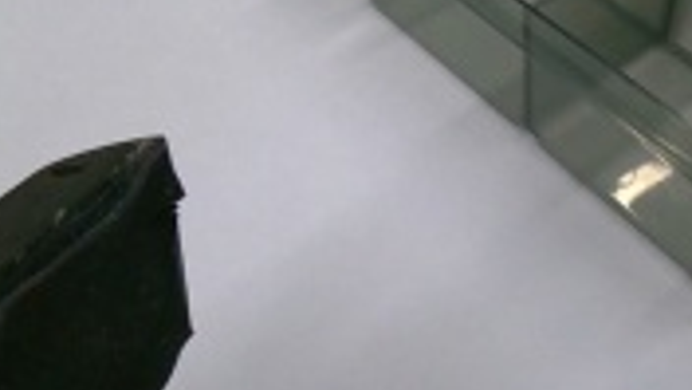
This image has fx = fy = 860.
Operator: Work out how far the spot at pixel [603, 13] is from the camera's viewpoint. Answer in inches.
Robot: approximately 6.9 in
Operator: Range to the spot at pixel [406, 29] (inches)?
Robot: approximately 8.5 in
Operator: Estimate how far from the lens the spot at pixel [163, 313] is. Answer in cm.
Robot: approximately 9.5 cm
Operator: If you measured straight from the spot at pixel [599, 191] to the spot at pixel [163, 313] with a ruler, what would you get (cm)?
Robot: approximately 11.1 cm
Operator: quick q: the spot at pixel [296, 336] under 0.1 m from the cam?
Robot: no
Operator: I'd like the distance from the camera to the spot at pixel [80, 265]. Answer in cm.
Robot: approximately 8.1 cm
